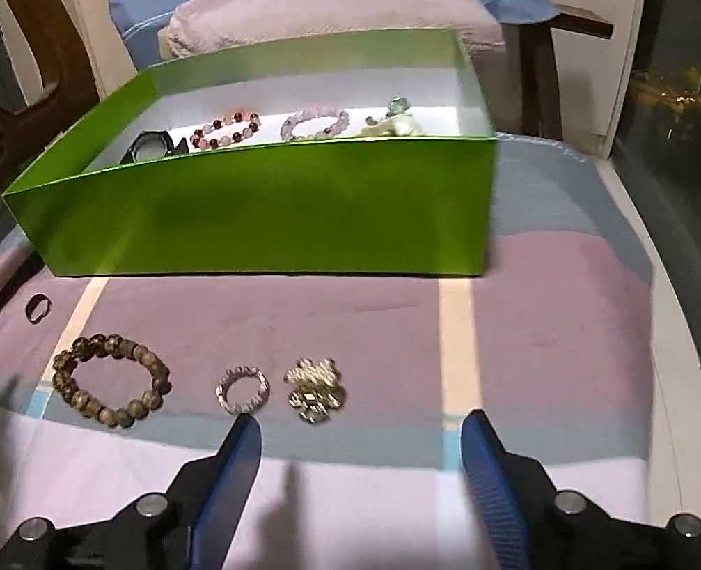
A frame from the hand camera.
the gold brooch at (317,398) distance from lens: 16.1 centimetres.
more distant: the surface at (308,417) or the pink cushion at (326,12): The pink cushion at (326,12).
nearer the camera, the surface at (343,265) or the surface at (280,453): The surface at (280,453).
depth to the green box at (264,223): 19.2 centimetres.
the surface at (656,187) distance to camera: 83.4 centimetres.
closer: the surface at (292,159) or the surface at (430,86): The surface at (292,159).
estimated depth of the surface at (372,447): 15.0 centimetres.
